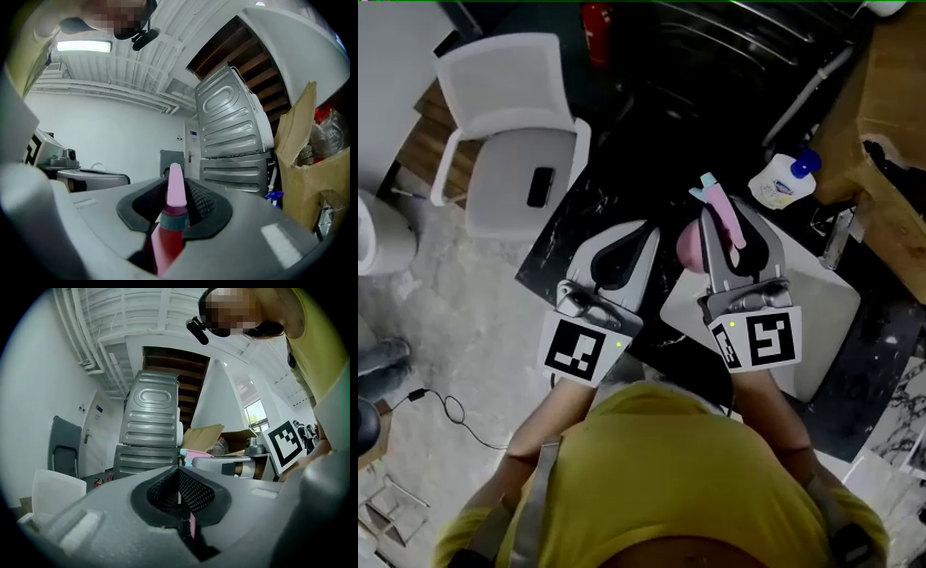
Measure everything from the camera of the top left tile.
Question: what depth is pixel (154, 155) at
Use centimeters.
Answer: Somewhere near 185.8cm.

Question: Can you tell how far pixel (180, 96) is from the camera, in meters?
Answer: I'd say 1.785m.

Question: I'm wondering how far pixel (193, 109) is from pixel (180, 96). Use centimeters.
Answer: Roughly 77.4cm in a straight line.

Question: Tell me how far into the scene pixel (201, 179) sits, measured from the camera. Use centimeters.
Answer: It's roughly 63.9cm from the lens.

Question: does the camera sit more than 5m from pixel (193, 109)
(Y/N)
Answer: N

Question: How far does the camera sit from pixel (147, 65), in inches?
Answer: Looks like 43.7in.

